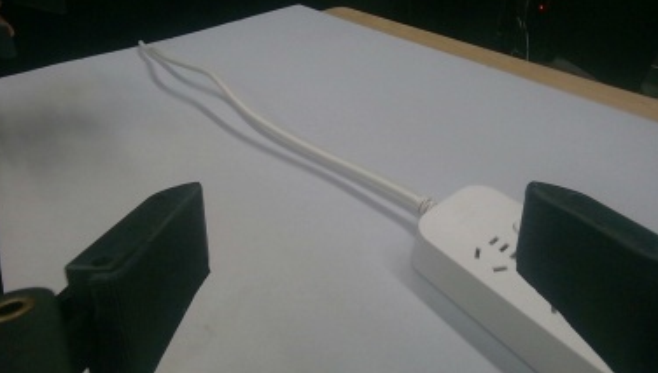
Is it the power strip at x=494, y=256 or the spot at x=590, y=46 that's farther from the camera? The spot at x=590, y=46 is further.
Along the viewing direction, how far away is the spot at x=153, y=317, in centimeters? It's roughly 6.8 cm from the lens.
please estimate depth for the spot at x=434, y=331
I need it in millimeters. Looks like 205 mm.
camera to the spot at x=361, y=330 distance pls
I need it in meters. Estimated at 0.207 m.
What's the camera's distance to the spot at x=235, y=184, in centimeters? 30.2 cm from the camera.
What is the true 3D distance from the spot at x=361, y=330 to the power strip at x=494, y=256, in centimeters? approx 8.1 cm
